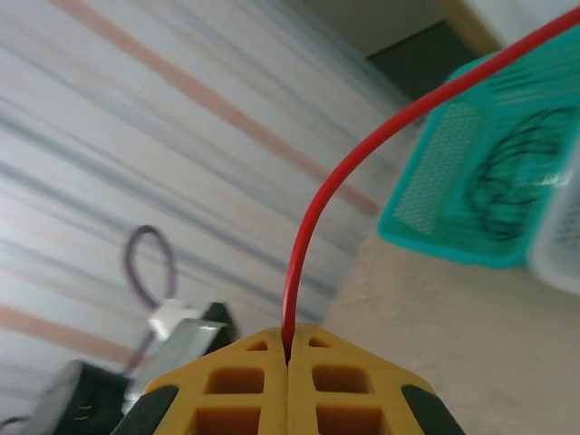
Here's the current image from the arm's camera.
the spot at 242,68 depth estimate ... 726 mm
d(the spot at 89,34, the spot at 458,203) ... 710 mm
the spot at 425,20 z distance from camera ... 2829 mm
the spot at 247,392 depth ... 73 mm
deeper object, the spot at 458,283 vs the spot at 131,223 ... The spot at 131,223
depth of the spot at 89,34 ... 618 mm
